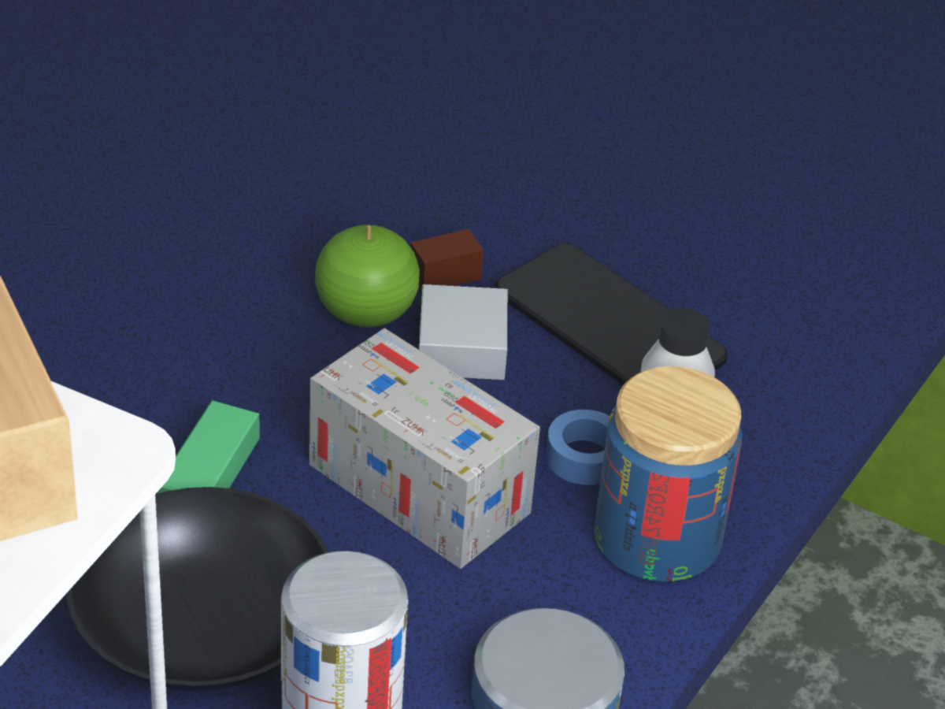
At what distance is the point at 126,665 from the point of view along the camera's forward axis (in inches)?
47.91

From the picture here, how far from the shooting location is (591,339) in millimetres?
1467

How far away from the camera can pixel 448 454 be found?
1.278 meters

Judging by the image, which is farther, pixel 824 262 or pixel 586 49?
pixel 586 49

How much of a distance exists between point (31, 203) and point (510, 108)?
379 millimetres

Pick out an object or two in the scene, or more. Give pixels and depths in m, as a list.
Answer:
- box [423,446]: 1.282 m
- phone [591,309]: 1.490 m

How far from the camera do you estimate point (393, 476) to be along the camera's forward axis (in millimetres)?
1313

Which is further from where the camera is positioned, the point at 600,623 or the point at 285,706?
the point at 600,623

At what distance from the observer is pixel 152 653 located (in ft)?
3.327

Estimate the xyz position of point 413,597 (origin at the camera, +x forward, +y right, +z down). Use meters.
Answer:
(1.293, -0.036, 0.146)

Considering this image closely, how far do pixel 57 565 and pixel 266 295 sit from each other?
0.629 metres

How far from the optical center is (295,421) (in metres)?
1.402

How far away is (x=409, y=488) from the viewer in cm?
130.7

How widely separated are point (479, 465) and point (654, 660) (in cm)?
15.3

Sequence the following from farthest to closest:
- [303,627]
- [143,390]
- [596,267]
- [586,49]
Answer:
[586,49] > [596,267] > [143,390] > [303,627]

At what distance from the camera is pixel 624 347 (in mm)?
1462

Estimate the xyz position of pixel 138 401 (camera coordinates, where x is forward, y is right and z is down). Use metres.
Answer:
(1.407, -0.217, 0.031)

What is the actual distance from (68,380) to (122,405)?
44 millimetres
